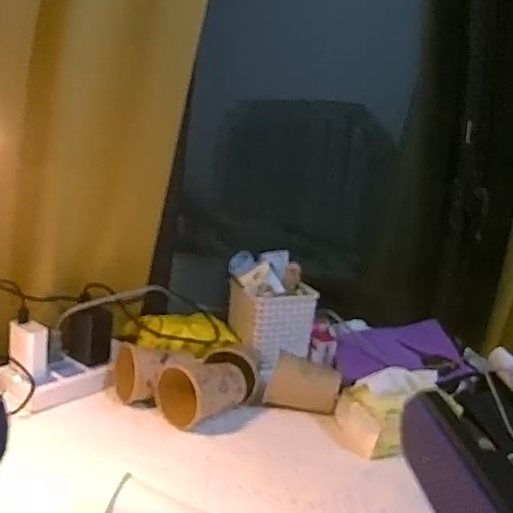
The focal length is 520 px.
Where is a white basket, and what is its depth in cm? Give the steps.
Location: (272, 325)
Opposite edges: (229, 324), (311, 328)
Size in pixels = sqrt((311 - 229)^2 + (328 - 324)^2) = 82 px
Physical size ≈ 11.3 cm
Distance = focal length * physical size / size in pixels = 520 * 11.3 / 82 = 71.7 cm
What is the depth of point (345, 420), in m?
0.548
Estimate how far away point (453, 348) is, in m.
0.704
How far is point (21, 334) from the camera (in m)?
0.544
